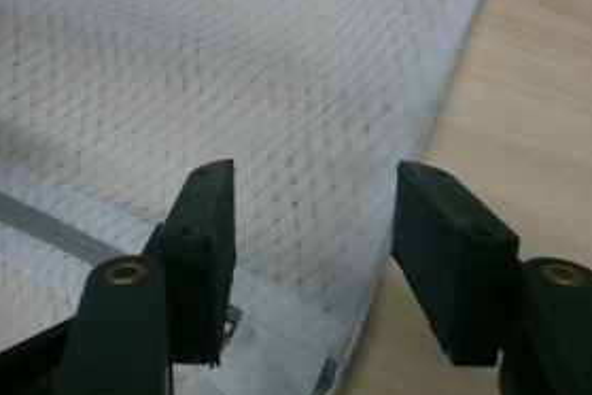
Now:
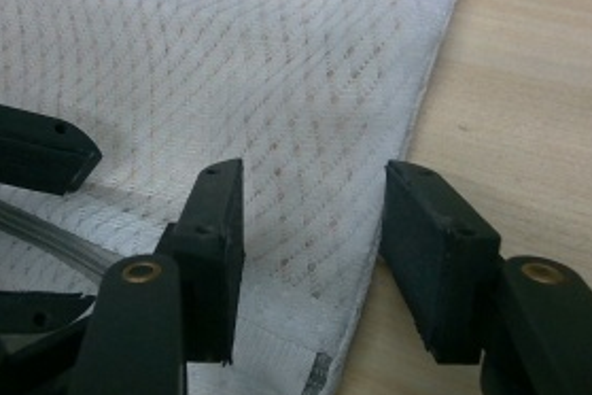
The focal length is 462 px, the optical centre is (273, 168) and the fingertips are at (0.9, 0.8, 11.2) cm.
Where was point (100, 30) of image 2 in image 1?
[141, 67]
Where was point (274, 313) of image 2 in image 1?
[292, 324]
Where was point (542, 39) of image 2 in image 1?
[518, 109]
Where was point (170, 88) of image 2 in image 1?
[202, 123]
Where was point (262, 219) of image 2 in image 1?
[280, 244]
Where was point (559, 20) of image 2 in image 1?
[532, 95]
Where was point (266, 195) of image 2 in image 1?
[284, 224]
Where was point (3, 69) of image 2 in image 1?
[48, 93]
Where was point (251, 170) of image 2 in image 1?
[272, 201]
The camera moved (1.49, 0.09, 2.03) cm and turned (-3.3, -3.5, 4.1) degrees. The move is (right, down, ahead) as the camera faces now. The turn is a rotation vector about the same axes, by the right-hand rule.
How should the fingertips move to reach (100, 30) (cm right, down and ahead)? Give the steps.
Match in image 1: (141, 67)
Lens distortion: small
Corrected for the turn = (141, 67) rotated by (3.3, 3.5, -4.1) degrees = (162, 49)
Parallax in x = 162 - 100 = 62 px
Pixels from centre = 162 - 273 = -111 px
Depth = (focal length × move right - pixels from centre × move ahead) / parallax = (462 × 1.49 - (-111) × 2.03) / 62 = (688.38 - (-225.33)) / 62 = 913.71 / 62 = 14.7 cm
Right of the camera = (x - centre x) × depth / focal length = (100 - 273) × 14.7 / 462 = -5.5 cm
Down from the camera = (y - centre y) × depth / focal length = (30 - 168) × 14.7 / 462 = -4.4 cm
From the fingertips = (right, down, depth) - fingertips = (-5.5, -4.4, 14.7) - (0.9, 0.8, 11.2) = (-6.4, -5.2, 3.5) cm
Between the fingers? no
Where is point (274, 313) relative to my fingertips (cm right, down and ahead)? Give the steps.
Match in image 1: (292, 324)
Lens distortion: small
Corrected for the turn = (292, 324) rotated by (3.3, 3.5, -4.1) degrees = (330, 293)
Parallax in x = 330 - 274 = 56 px
Pixels from centre = 330 - 273 = 57 px
Depth = (focal length × move right - pixels from centre × move ahead) / parallax = (462 × 1.49 - 57 × 2.03) / 56 = (688.38 - 115.71) / 56 = 572.67 / 56 = 10.2 cm
Right of the camera = (x - centre x) × depth / focal length = (274 - 273) × 10.2 / 462 = 0.0 cm
Down from the camera = (y - centre y) × depth / focal length = (313 - 168) × 10.2 / 462 = 3.2 cm
From the fingertips = (right, down, depth) - fingertips = (0.0, 3.2, 10.2) - (0.9, 0.8, 11.2) = (-0.9, 2.4, -1.0) cm
Between the fingers? no
